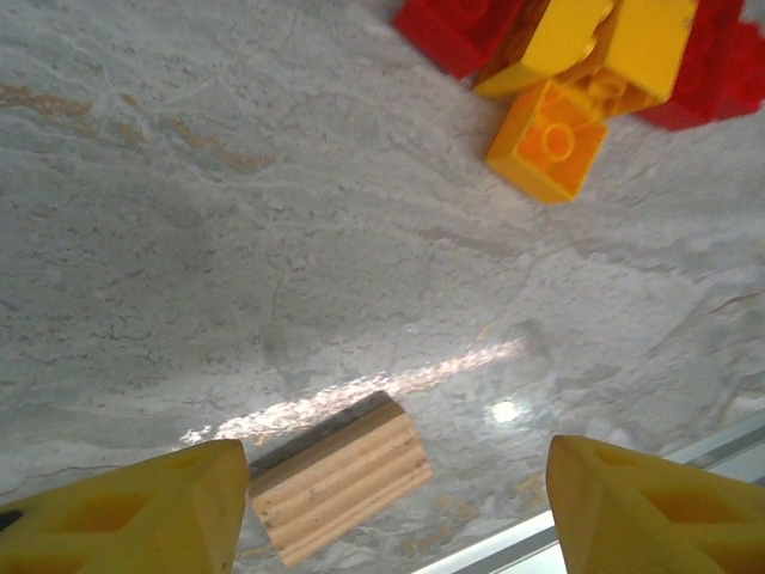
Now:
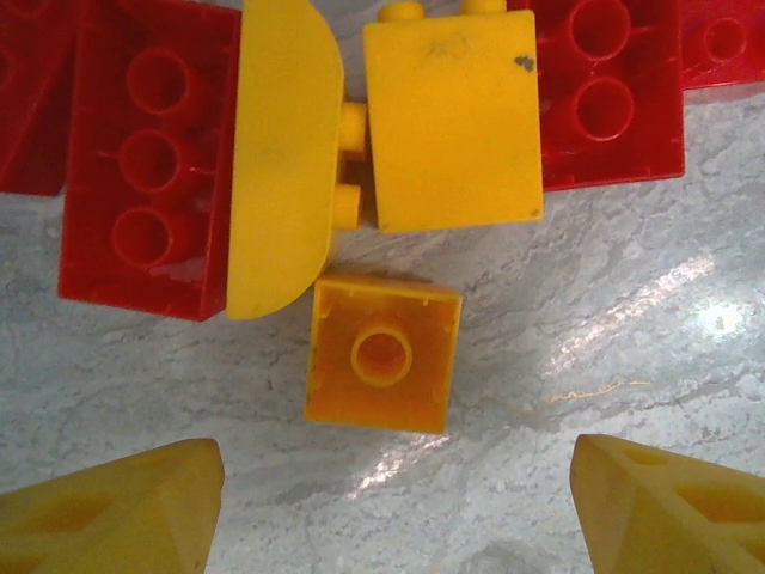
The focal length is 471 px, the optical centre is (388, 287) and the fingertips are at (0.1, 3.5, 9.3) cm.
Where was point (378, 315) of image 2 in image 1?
[564, 117]
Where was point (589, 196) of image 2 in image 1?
[644, 132]
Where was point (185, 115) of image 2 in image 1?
out of view
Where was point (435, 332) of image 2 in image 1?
[589, 143]
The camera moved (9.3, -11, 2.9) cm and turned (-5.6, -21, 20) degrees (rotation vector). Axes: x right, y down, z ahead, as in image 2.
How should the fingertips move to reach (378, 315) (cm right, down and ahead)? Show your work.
Match in image 1: (564, 117)
Lens distortion: small
Corrected for the turn = (564, 117) rotated by (5.6, 21, -20) degrees = (710, -82)
Disparity in y = -82 - 315 = -397 px
Pixels from centre = -82 - 287 = -369 px
Depth = (focal length * move down - pixels from centre * move ahead) / disparity = (471 * (-11) - (-369) * 2.9) / (-397) = (-5181 - (-1070.1)) / (-397) = -4110.9 / (-397) = 10.4 cm
Right of the camera = (x - centre x) * depth / focal length = (378 - 388) * 10.4 / 471 = -0.2 cm
Down from the camera = (y - centre y) * depth / focal length = (315 - 287) * 10.4 / 471 = 0.6 cm
From the fingertips = (right, down, depth) - fingertips = (-0.2, 0.6, 10.4) - (0.1, 3.5, 9.3) = (-0.3, -2.9, 1.1) cm
Between the fingers? no
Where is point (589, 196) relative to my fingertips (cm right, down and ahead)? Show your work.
Match in image 1: (644, 132)
Lens distortion: small
Corrected for the turn = (644, 132) rotated by (5.6, 21, -20) degrees = (842, -129)
Disparity in y = -129 - 196 = -325 px
Pixels from centre = -129 - 287 = -416 px
Depth = (focal length * move down - pixels from centre * move ahead) / disparity = (471 * (-11) - (-416) * 2.9) / (-325) = (-5181 - (-1206.4)) / (-325) = -3974.6 / (-325) = 12.2 cm
Right of the camera = (x - centre x) * depth / focal length = (589 - 388) * 12.2 / 471 = 5.2 cm
Down from the camera = (y - centre y) * depth / focal length = (196 - 287) * 12.2 / 471 = -2.4 cm
From the fingertips = (right, down, depth) - fingertips = (5.2, -2.4, 12.2) - (0.1, 3.5, 9.3) = (5.1, -5.9, 2.9) cm
Between the fingers? no
